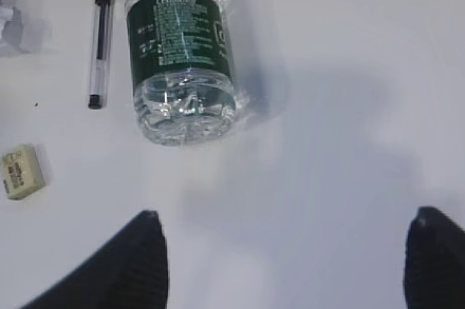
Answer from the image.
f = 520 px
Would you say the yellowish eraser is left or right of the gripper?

left

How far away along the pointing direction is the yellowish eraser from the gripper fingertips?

213 mm

